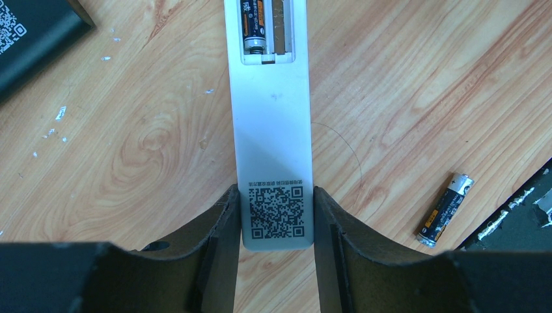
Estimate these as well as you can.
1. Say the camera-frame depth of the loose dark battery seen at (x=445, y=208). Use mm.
147 mm
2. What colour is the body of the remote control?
The body of the remote control is white.
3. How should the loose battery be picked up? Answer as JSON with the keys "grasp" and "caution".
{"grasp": "close the fingers gently across its sides, around the middle", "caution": "it can roll, so approach slowly and do not squeeze hard enough to dent it"}
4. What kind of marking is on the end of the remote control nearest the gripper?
It has a square black-and-white QR-style code on it.
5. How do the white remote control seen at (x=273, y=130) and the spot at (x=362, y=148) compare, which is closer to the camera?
the white remote control seen at (x=273, y=130)
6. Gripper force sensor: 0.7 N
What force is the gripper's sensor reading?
The gripper's force sensor reads 0.7 N.
